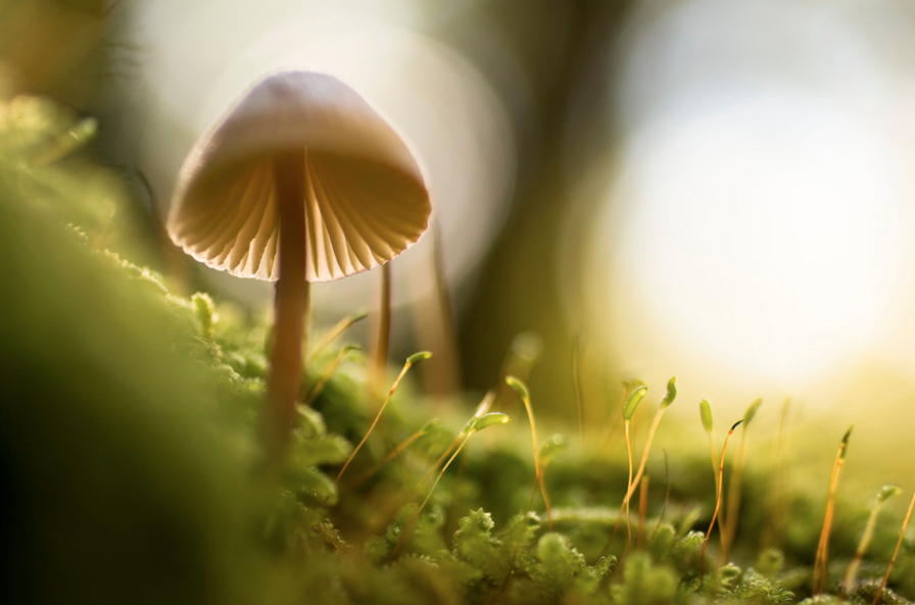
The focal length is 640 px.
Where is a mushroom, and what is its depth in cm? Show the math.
Location: (296, 206)
Edge pixels: (269, 454), (318, 74)
Apparent size = sqrt((318 - 269)^2 + (454 - 74)^2) = 383 px
Physical size: about 3.0 cm
Depth = focal length * physical size / apparent size = 640 * 3.0 / 383 = 5.0 cm
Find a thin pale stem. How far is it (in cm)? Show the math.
Location: (288, 305)
Edge pixels: (276, 461), (297, 152)
Apparent size = sqrt((297 - 276)^2 + (461 - 152)^2) = 310 px
Physical size: about 2.3 cm
Depth = focal length * physical size / apparent size = 640 * 2.3 / 310 = 4.7 cm
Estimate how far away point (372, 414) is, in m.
0.069
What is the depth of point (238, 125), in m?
0.044
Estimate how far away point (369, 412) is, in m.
0.069
